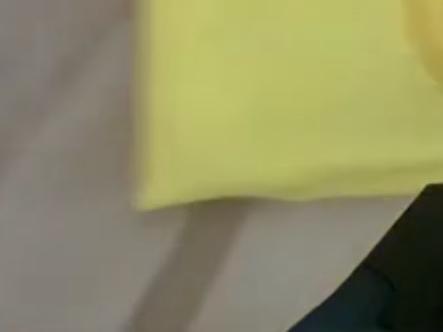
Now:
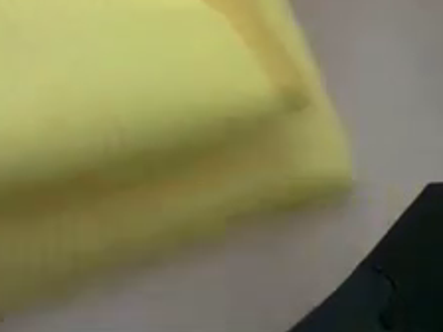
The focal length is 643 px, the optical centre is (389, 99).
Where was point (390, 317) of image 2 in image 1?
on the gripper
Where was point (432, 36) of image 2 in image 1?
out of view
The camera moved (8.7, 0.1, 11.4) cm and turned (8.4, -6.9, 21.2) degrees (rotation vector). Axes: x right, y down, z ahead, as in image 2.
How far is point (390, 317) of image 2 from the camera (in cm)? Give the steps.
Same point in image 1: it moves with the camera, so can't triangulate
Depth ≈ 6.1 cm
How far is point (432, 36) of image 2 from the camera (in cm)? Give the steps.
Same point in image 1: out of view, so can't triangulate
Depth ≈ 14.7 cm
